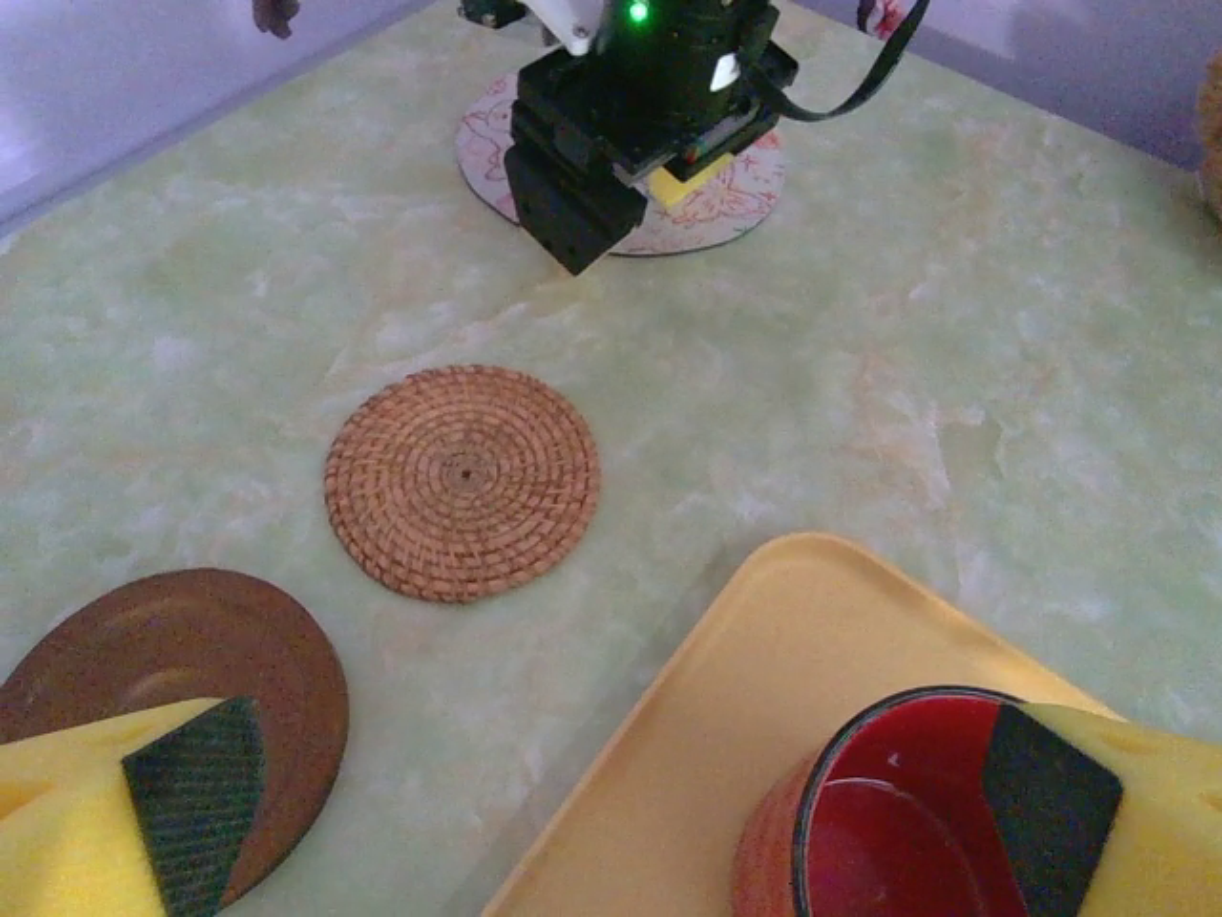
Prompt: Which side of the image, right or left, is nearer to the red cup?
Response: right

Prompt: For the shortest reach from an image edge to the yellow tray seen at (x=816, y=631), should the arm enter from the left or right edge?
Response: right

